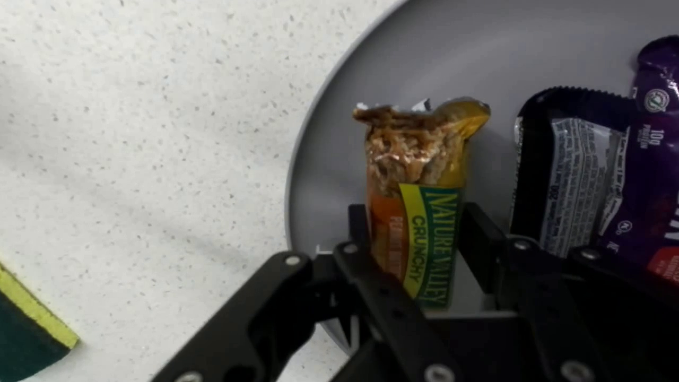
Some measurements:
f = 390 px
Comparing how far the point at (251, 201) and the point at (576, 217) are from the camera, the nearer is the point at (576, 217).
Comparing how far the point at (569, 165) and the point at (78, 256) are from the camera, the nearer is the point at (569, 165).
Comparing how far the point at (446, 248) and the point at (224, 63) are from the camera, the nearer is the point at (446, 248).
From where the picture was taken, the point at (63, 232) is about 24 cm away.
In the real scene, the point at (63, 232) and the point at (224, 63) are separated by 16 cm, point to point.
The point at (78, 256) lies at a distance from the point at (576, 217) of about 29 cm.
